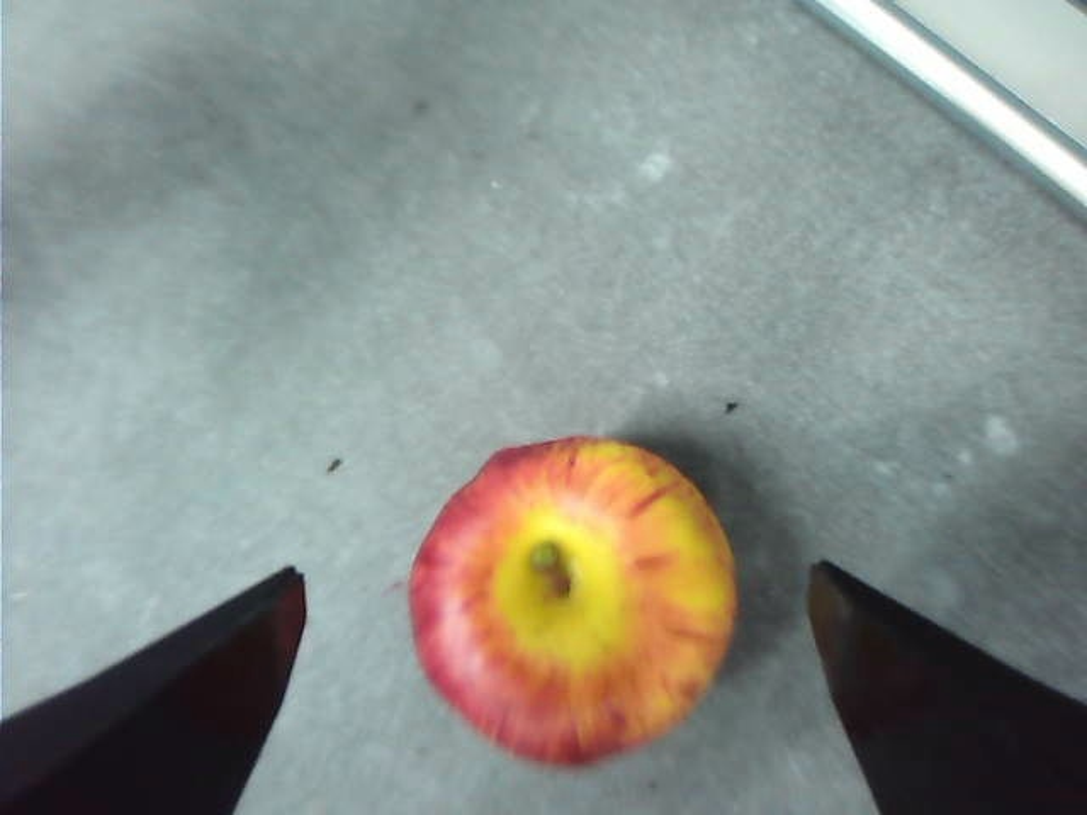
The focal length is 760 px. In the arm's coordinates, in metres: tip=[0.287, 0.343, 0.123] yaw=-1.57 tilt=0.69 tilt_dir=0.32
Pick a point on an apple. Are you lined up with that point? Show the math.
Apple: pixel (574, 595)
Going straight down, the gripper lands at: (599, 595)
Error right in the image ≈ -0.005 m
Error up in the image ≈ 0.000 m
Image right, in the arm's axes = (cos(yaw), sin(yaw)) = (cos(-1.57), sin(-1.57)) = (0.001, -1.000)
Image up, in the arm's axes = (-sin(yaw), cos(yaw)) = (1.000, 0.001)
Move = error right × image right + error up × image up = -0.005 × (0.001, -1.000) + 0.000 × (1.000, 0.001) = (0.000, 0.005) m
Goal = tip + move = (0.287, 0.343) + (0.000, 0.005) = (0.287, 0.348) m
Length of the move = √(0.000² + 0.005²) = 0.005 m
Lined up (within 0.02 m)? 0.005 < 0.02, so yes
